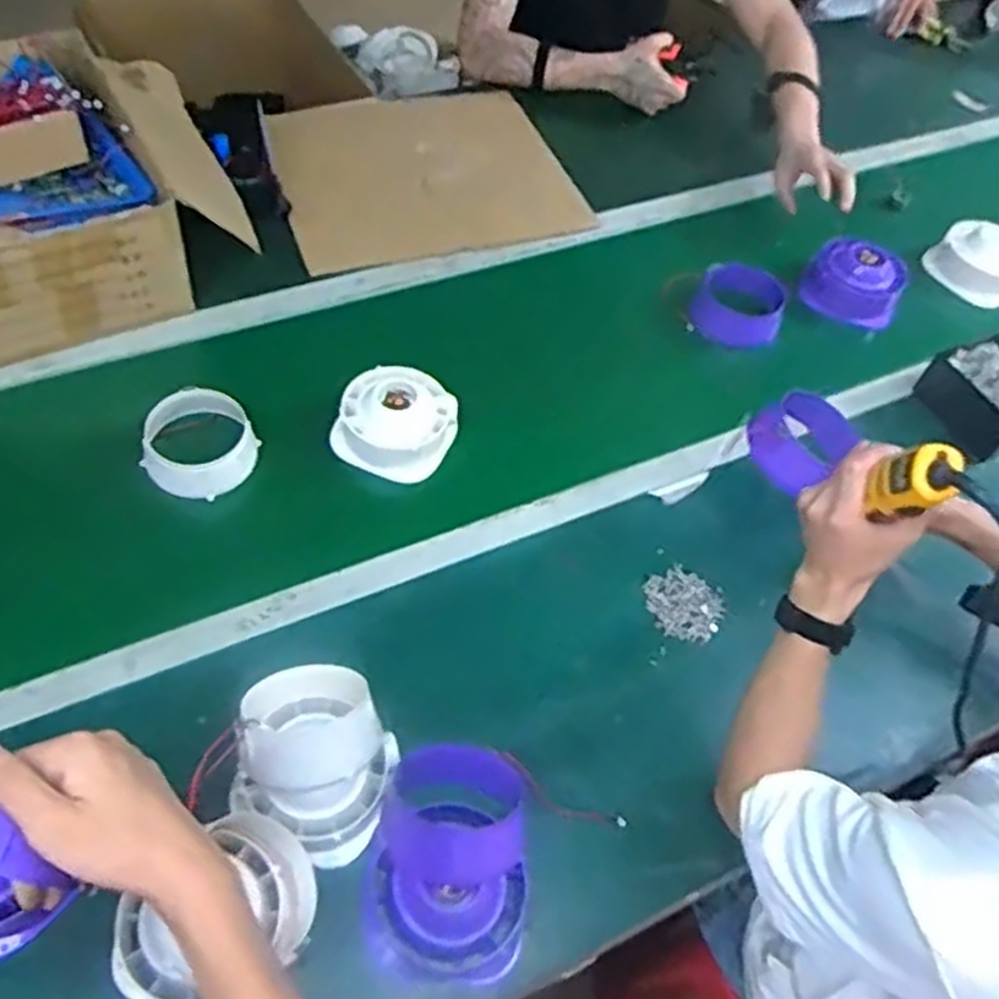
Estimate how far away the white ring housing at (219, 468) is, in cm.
100.5
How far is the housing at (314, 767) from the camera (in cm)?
76.3
